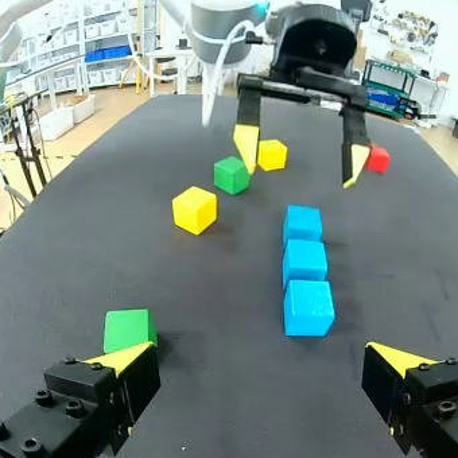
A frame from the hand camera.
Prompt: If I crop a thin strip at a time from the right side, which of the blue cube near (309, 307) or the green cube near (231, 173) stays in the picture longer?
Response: the green cube

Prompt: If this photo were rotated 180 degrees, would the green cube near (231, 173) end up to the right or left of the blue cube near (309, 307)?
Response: right

